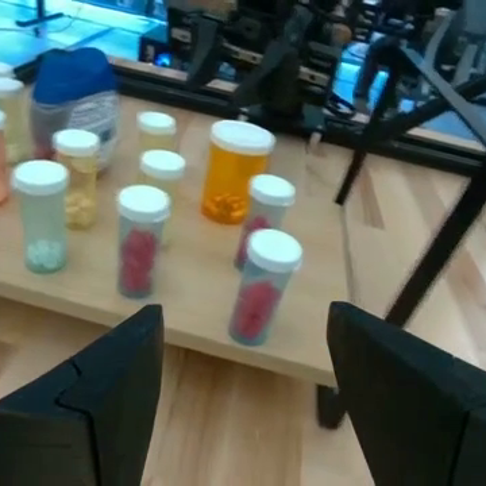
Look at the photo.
Can you estimate how far the wider blue bottle at [73, 103] is from the wide white cap at [274, 251]? Report lengths in centimetres. Answer: 18.6 centimetres
From this photo, how wide is the wide white cap at [274, 251]? Report lengths in centimetres. Answer: 2.6 centimetres
Find the distance between the wider blue bottle at [73, 103] and the camera. Report lengths in centimetres. Answer: 30.0 centimetres
